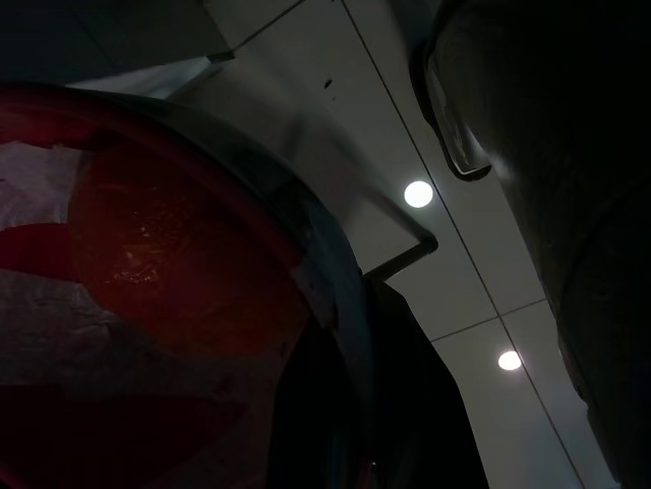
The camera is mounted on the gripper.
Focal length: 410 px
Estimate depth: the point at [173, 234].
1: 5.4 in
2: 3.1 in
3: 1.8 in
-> 1: 5.4 in
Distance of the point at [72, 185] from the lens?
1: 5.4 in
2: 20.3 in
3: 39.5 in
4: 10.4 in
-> 1: 5.4 in
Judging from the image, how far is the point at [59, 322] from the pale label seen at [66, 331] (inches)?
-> 0.2 in.
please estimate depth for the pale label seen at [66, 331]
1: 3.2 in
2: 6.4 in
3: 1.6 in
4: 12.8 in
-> 2: 6.4 in
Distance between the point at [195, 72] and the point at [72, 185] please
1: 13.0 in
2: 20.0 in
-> 2: 20.0 in
